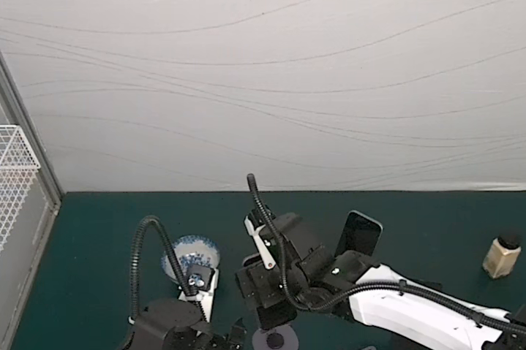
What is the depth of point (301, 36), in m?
0.972
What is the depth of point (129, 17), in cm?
94.0
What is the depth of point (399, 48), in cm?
98.4
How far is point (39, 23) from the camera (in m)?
0.948
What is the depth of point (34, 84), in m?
1.045
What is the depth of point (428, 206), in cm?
122.3
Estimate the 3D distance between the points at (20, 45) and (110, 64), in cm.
15.7
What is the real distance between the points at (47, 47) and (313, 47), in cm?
49.0
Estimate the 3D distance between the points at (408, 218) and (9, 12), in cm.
90.4
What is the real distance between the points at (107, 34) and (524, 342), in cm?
85.7
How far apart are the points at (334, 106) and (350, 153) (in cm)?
14.0
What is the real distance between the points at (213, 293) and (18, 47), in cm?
65.5
